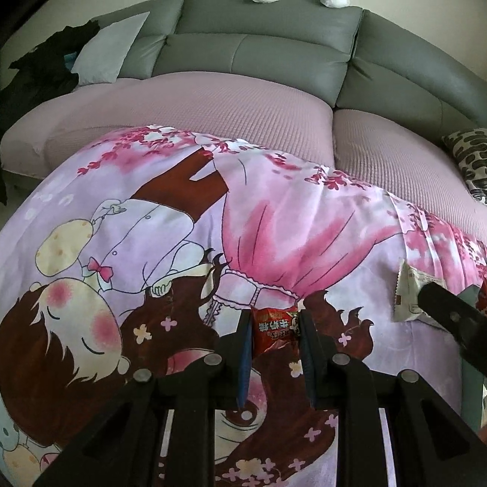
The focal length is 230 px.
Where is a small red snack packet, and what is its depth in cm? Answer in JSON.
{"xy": [275, 327], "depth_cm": 10.3}
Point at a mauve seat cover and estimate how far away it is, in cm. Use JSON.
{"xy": [279, 117], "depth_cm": 41.3}
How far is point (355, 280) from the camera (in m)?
0.195
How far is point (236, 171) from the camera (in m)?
0.239
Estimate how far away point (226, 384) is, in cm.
6.7
